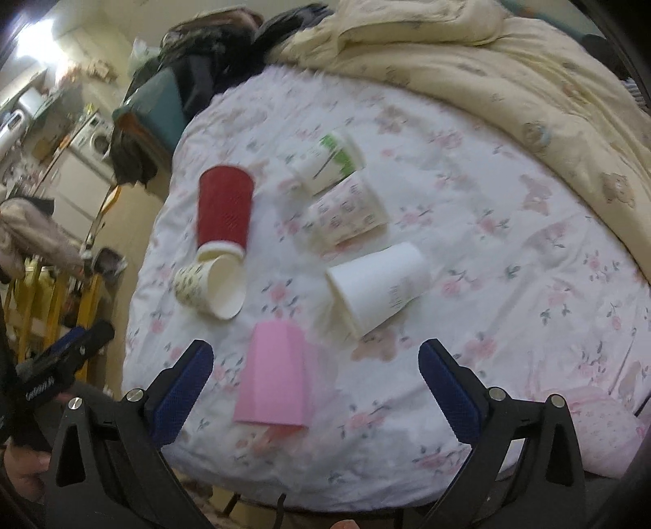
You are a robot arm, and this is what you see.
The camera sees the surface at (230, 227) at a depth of 28 cm.
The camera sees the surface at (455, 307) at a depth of 22 cm.
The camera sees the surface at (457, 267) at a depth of 23 cm.
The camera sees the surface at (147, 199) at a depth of 145 cm.
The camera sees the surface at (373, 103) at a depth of 38 cm.
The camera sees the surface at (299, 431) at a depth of 20 cm.
